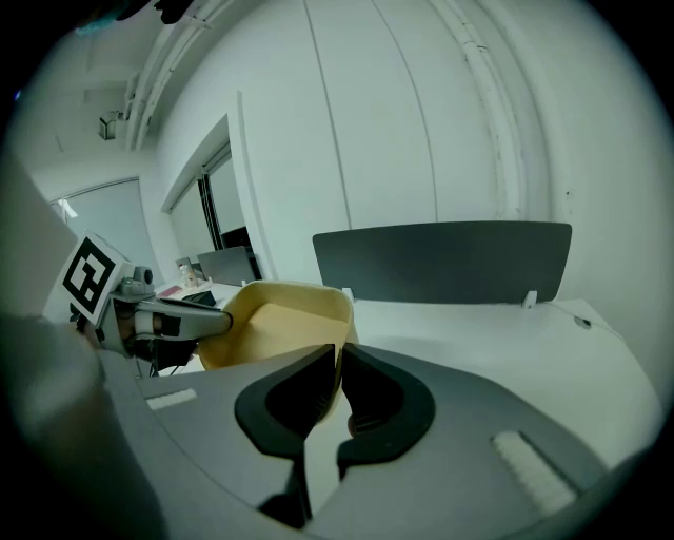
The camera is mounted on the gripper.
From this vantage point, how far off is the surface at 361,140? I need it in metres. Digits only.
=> 0.447
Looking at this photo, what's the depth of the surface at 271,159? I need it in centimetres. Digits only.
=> 59.9
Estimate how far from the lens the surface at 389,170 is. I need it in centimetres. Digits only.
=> 45.5
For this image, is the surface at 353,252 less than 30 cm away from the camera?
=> nope
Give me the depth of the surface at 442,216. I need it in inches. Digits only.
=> 17.4
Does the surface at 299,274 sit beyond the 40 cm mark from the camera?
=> yep
